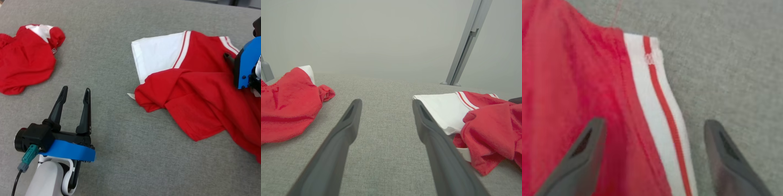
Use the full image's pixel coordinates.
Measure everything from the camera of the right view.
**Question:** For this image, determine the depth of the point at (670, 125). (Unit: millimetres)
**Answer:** I'd say 117 mm.

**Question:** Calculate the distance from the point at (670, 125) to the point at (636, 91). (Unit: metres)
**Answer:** Around 0.024 m.

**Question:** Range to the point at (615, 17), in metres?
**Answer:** The point at (615, 17) sits about 0.144 m away.

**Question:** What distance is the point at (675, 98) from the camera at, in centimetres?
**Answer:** That's 12.4 cm.

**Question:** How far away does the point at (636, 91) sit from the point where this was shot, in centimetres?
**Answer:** Its depth is about 12.2 cm.

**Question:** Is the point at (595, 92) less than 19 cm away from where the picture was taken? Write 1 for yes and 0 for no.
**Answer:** 1

